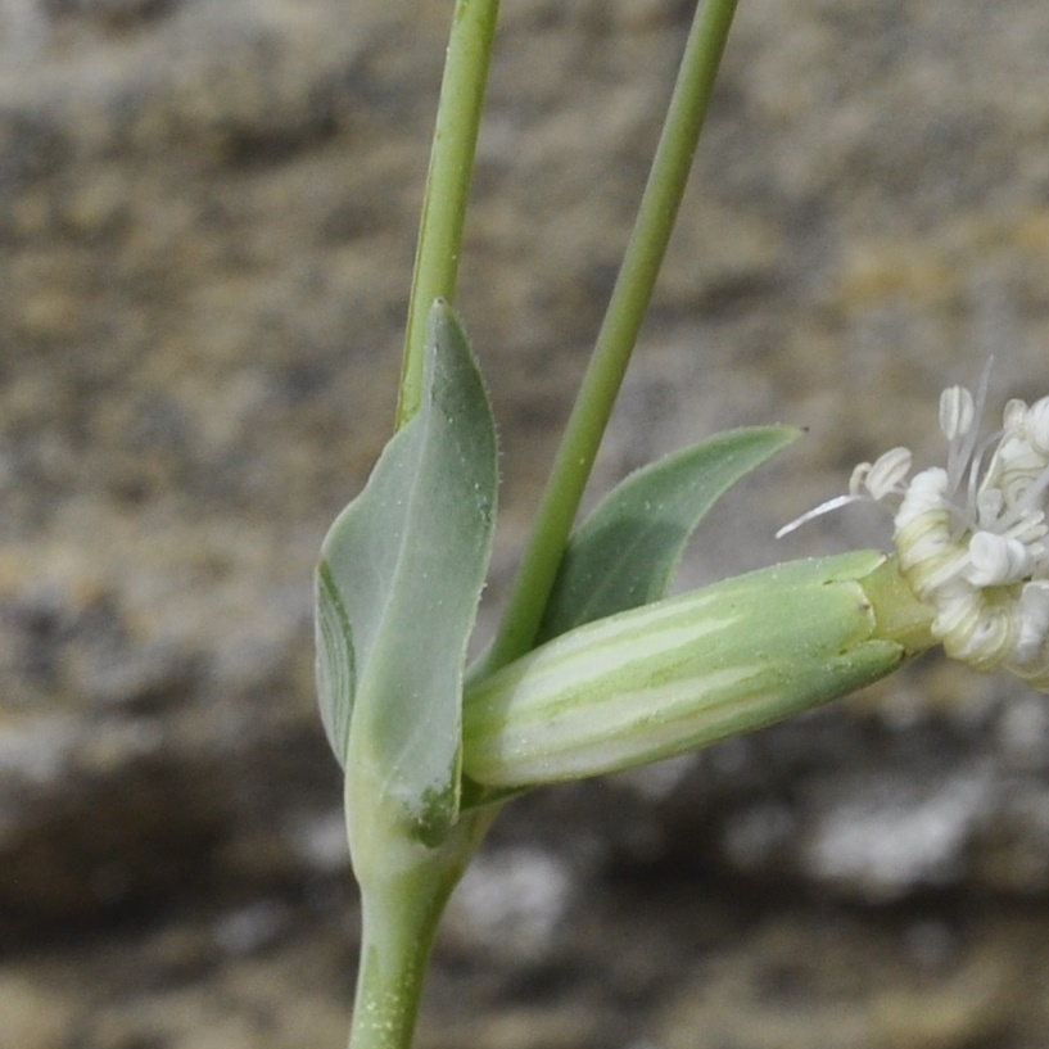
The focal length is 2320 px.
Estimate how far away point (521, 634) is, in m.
0.064
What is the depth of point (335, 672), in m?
0.063
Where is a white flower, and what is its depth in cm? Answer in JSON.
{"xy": [1005, 542], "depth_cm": 6.0}
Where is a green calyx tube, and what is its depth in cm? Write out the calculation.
Pixel: (688, 673)
Edges: (462, 747), (913, 597)
Size in pixels = √((913 - 462)² + (747 - 597)²) = 475 px
Real size ≈ 1.2 cm
Distance = focal length × real size / size in pixels = 2320 × 1.2 / 475 = 5.9 cm
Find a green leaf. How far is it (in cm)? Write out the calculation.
Pixel: (411, 593)
Edges: (383, 803), (450, 310)
Size in pixels = √((450 - 383)² + (803 - 310)²) = 498 px
Real size ≈ 1.3 cm
Distance = focal length × real size / size in pixels = 2320 × 1.3 / 498 = 6.1 cm
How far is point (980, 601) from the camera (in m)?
0.061
